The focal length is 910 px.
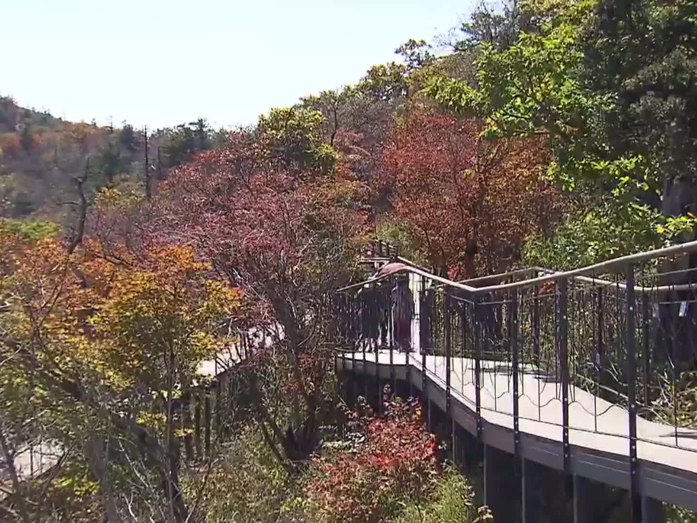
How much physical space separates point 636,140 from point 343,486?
14.0ft

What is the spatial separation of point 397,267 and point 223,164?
275 inches

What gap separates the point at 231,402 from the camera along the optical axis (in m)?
12.1

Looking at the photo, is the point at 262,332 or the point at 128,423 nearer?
the point at 128,423

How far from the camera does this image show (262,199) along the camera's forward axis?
48.5 ft

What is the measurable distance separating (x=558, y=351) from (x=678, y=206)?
3.88 meters

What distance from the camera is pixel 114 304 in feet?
32.5

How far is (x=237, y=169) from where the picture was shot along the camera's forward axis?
18621mm

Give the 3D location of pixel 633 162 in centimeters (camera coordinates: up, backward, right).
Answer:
(104, -939, 299)

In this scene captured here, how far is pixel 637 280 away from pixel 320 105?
88.0 feet

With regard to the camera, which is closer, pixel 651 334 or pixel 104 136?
pixel 651 334

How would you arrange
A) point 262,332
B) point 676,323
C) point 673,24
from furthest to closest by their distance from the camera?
point 262,332 > point 673,24 > point 676,323

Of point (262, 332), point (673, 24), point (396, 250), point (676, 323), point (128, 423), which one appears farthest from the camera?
point (396, 250)

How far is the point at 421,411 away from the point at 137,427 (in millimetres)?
3067

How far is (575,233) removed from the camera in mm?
11004

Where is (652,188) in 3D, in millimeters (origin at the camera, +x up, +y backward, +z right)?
(788, -9634, 3268)

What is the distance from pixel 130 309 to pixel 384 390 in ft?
10.0

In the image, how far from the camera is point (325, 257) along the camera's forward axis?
1390 cm

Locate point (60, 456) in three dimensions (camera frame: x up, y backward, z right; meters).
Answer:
(-1.68, -7.90, -2.48)

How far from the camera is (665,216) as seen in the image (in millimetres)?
9159

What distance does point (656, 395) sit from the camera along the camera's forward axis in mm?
4840

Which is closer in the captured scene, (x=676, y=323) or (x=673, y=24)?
(x=676, y=323)

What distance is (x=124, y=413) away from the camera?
993 centimetres
